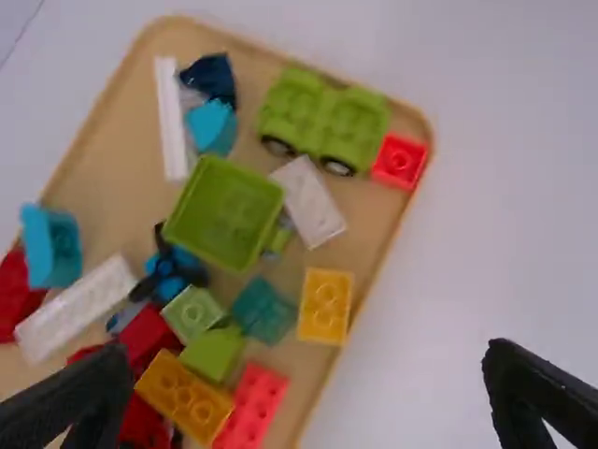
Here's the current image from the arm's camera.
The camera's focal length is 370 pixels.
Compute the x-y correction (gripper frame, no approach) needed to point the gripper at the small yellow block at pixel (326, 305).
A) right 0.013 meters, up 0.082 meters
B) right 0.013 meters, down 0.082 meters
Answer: B) right 0.013 meters, down 0.082 meters
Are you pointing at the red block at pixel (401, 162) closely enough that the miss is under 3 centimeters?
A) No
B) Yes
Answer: A) No
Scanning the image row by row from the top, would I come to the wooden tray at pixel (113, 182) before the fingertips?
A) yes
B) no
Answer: A) yes
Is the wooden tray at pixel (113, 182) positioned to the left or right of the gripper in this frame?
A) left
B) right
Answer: A) left
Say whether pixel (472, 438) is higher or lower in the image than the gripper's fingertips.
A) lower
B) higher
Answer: A) lower
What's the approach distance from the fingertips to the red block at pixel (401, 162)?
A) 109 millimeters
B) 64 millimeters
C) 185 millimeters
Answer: C) 185 millimeters
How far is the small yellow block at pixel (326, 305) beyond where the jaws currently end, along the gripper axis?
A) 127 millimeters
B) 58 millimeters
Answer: A) 127 millimeters
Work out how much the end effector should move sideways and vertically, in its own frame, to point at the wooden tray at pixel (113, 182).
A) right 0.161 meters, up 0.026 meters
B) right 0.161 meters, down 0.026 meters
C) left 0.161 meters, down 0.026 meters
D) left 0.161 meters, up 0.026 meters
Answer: C) left 0.161 meters, down 0.026 meters
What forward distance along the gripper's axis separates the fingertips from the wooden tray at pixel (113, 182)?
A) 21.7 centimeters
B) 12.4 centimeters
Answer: A) 21.7 centimeters
